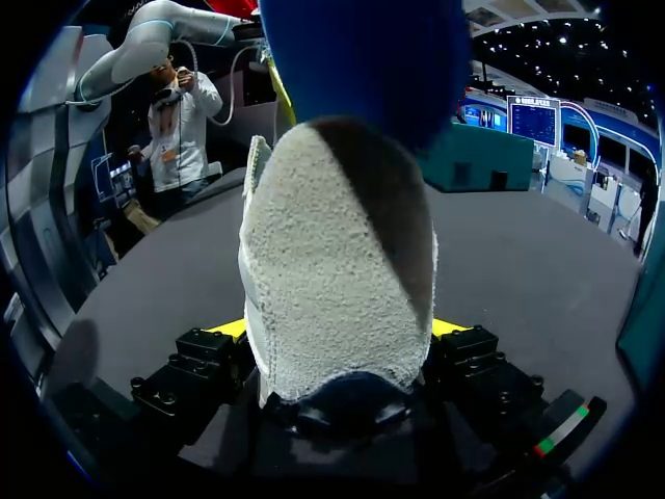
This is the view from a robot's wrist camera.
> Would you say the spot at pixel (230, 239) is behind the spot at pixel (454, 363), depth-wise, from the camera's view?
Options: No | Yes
Yes
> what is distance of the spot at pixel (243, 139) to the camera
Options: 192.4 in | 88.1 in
88.1 in
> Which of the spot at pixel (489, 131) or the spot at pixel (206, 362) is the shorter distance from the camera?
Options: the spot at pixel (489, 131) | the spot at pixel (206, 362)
the spot at pixel (206, 362)
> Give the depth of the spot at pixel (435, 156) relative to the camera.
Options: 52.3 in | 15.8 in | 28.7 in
15.8 in
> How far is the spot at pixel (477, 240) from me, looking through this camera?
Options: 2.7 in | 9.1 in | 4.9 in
9.1 in
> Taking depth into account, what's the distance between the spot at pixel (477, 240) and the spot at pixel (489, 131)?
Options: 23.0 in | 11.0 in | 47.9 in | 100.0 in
11.0 in
